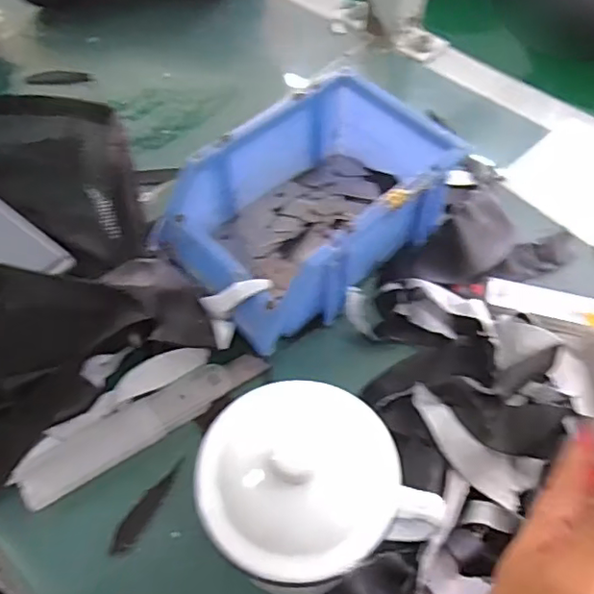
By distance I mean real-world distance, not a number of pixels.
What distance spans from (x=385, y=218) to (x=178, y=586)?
232 mm

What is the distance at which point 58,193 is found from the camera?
0.469m

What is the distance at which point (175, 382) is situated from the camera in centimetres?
36.0

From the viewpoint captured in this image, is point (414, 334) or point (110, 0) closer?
point (414, 334)

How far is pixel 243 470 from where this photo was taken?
24.6 centimetres

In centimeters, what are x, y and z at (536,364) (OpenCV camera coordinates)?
(14.3, 4.0, 34.9)

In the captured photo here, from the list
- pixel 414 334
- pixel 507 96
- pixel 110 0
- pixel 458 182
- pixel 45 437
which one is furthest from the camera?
pixel 110 0

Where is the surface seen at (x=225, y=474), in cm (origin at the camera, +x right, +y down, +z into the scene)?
(-3.0, 7.4, 24.6)

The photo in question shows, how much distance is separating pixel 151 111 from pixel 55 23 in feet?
0.709

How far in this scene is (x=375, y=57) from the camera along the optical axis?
0.561 m

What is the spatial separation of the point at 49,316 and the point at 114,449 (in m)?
0.085

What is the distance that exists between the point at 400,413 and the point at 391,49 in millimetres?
375

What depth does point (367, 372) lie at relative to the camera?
1.219 ft

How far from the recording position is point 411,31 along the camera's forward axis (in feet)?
1.837

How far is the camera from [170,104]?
1.741 feet

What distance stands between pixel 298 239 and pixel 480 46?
0.467 meters

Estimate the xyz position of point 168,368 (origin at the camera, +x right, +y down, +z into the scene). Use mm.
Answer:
(-79, 44, 362)

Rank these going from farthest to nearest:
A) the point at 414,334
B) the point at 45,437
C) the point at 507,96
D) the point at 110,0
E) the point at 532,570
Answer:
the point at 110,0, the point at 507,96, the point at 414,334, the point at 45,437, the point at 532,570

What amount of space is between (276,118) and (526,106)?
0.259 metres

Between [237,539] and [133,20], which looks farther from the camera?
[133,20]

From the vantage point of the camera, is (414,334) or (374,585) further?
(414,334)

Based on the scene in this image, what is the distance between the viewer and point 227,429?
257 millimetres

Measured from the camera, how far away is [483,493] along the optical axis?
0.307 meters
